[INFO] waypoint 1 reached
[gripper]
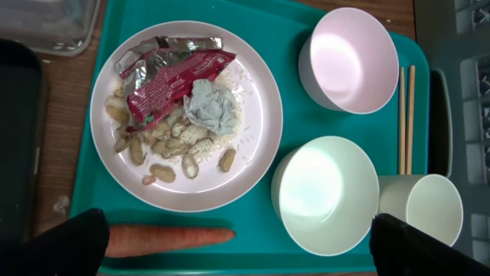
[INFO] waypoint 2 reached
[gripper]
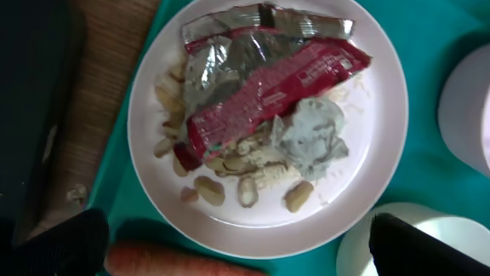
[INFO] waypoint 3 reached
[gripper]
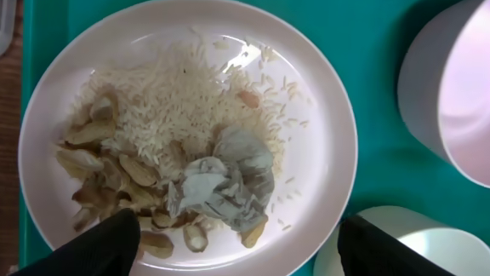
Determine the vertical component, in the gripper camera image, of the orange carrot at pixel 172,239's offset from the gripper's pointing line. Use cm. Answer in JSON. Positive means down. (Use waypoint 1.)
{"down_cm": 13.3}
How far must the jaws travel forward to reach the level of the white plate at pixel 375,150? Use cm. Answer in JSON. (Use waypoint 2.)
{"result_cm": 10.5}
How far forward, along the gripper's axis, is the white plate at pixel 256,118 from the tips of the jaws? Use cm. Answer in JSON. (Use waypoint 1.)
{"result_cm": 20.6}
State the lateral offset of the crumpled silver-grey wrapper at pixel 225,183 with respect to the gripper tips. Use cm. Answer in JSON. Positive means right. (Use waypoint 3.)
{"right_cm": -0.5}
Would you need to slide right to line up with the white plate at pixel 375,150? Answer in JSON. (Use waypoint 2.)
{"result": true}
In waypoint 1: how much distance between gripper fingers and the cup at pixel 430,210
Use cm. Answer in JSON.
{"result_cm": 29.6}
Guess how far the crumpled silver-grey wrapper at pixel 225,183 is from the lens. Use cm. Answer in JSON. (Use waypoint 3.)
{"result_cm": 11.3}
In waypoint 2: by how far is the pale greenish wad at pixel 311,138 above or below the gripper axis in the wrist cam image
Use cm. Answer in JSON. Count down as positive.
{"down_cm": -0.4}
